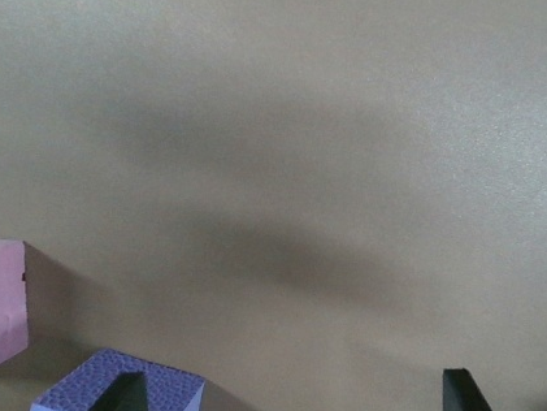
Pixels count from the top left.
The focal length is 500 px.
[request] The spot at x=480, y=39 or the spot at x=52, y=172: which one is farther away from the camera?
A. the spot at x=52, y=172 B. the spot at x=480, y=39
[reply] A. the spot at x=52, y=172
[request] Checking: how far is the spot at x=455, y=393 from my camera right now?
A. 2 in B. 3 in C. 8 in D. 5 in
[reply] D. 5 in
[request] What is the depth value of the spot at x=461, y=193?
A. 9 in B. 14 in
[reply] A. 9 in
[request] How far is the spot at x=422, y=143 from where the picture was taken?
A. 20 in B. 4 in C. 9 in D. 2 in
[reply] C. 9 in
